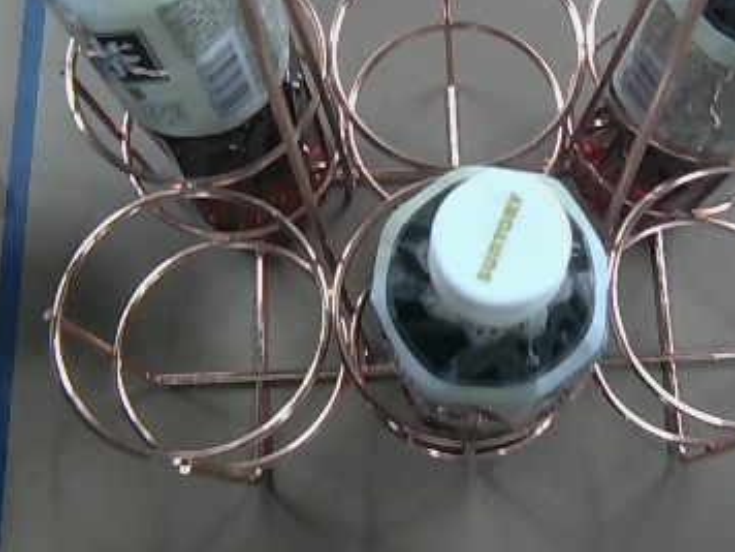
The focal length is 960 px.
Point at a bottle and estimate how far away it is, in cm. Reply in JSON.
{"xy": [490, 267], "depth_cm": 20.0}
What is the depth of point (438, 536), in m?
0.40
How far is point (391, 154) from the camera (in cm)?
43.2
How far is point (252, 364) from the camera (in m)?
0.41
